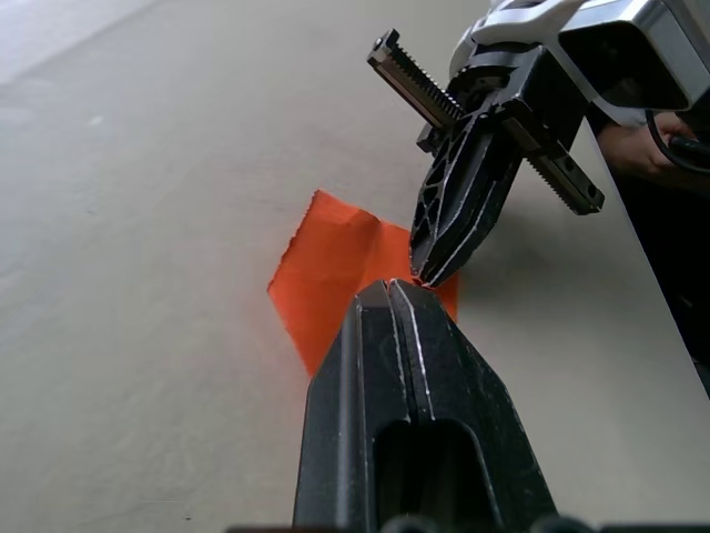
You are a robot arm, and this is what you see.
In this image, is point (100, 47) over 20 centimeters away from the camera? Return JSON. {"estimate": true}
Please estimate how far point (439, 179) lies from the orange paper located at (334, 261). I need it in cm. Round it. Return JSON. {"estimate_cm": 6}
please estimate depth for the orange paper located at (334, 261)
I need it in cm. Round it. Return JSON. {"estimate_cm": 17}
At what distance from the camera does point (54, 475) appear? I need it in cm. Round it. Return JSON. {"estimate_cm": 11}
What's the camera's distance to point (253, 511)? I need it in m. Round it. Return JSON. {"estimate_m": 0.11}
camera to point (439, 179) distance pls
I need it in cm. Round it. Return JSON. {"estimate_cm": 19}
